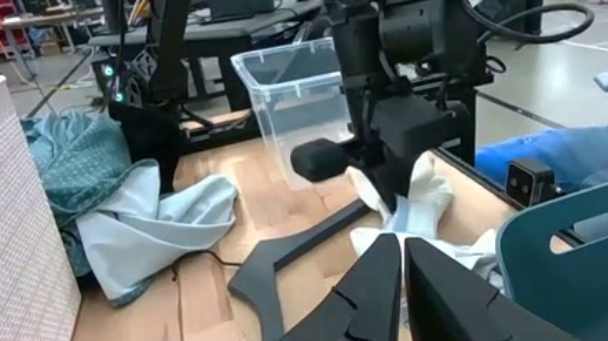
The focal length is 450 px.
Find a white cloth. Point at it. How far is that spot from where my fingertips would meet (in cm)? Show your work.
Where the fingertips would meet: at (401, 253), depth: about 11.0 cm
White cloth: at (143, 228), depth: about 44.9 cm
Forward = object depth - fingertip depth = 44.9 - 11.0 = 33.9 cm
Right of the fingertips: about -22.9 cm
Down from the fingertips: about 3.5 cm
Total distance = sqrt(forward^2 + right^2 + down^2) = sqrt(33.9^2 + (-22.9)^2 + 3.5^2) = 41.1 cm
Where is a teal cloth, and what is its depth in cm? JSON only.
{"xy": [76, 142], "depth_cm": 52.2}
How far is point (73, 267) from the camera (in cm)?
43.3
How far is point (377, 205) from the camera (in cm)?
49.8
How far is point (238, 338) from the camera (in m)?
0.385
